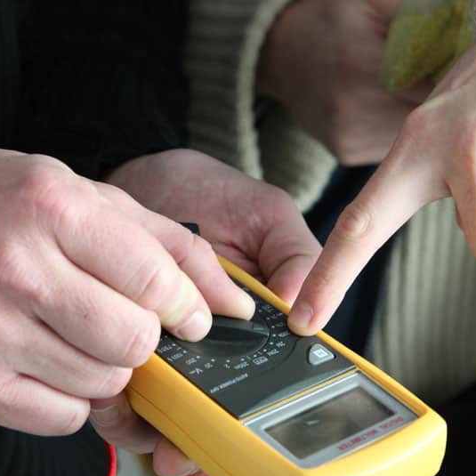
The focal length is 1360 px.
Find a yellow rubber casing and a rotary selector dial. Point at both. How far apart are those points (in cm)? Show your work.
Yellow rubber casing: pixel (279, 474), depth ≈ 56.7 cm
Rotary selector dial: pixel (230, 338), depth ≈ 64.0 cm
Offset across the image ≈ 5.9 cm
Depth offset = 64.0 − 56.7 = 7.3 cm
Total distance = √(offset across the image² + depth offset²) = √(5.9² + 7.3²) = 9.4 cm
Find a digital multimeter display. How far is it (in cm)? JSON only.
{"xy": [329, 423], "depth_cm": 60.8}
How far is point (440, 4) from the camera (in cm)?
73.0
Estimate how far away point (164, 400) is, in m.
0.611
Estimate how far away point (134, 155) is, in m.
0.765
